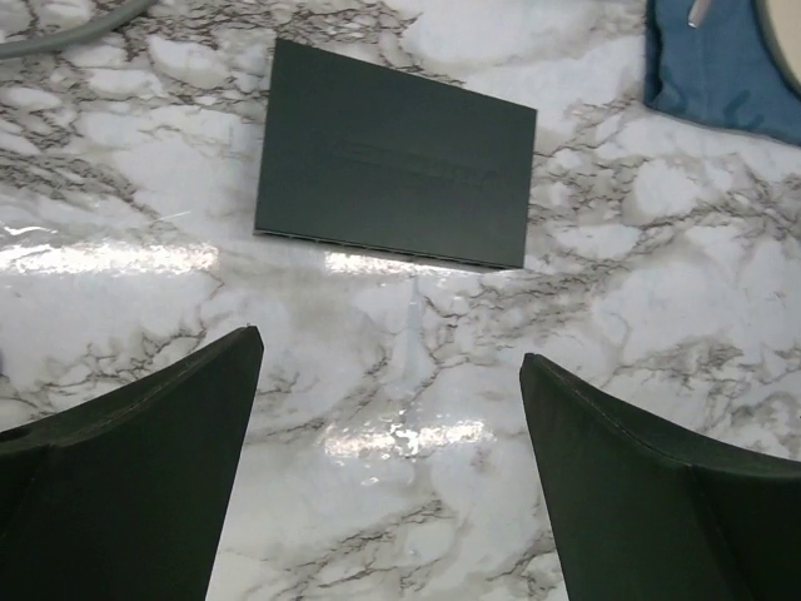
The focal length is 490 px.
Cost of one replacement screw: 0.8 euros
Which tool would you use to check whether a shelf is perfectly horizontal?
A spirit level
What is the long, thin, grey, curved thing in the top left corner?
It looks like a grey cable or tube.
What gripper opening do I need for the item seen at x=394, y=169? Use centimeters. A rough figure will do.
Approximately 10 cm.
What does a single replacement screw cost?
0.8 euros
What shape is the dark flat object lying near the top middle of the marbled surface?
Rectangular
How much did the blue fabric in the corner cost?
I can't tell its price from the photo.
